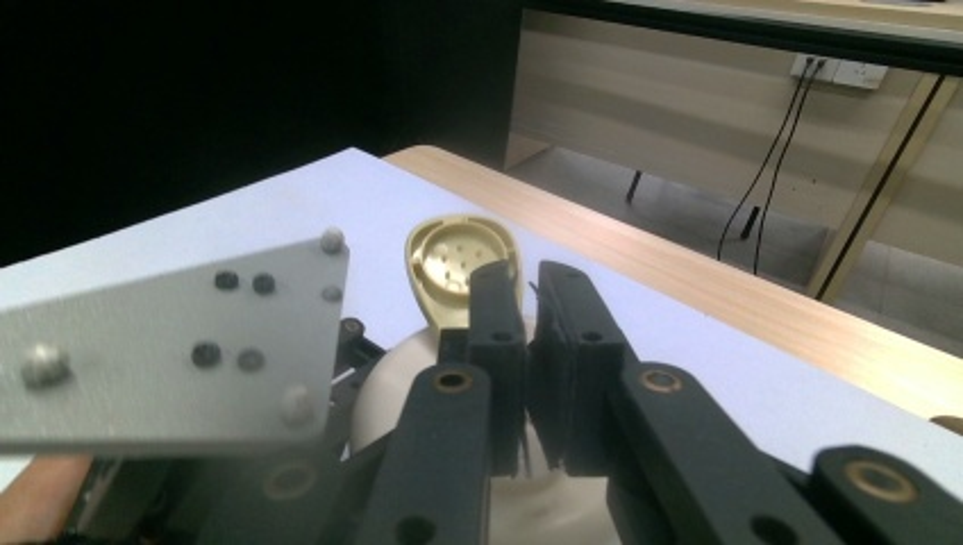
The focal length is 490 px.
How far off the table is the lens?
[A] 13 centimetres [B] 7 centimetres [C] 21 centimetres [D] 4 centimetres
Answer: [C] 21 centimetres
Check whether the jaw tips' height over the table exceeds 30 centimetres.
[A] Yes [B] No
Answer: [B] No
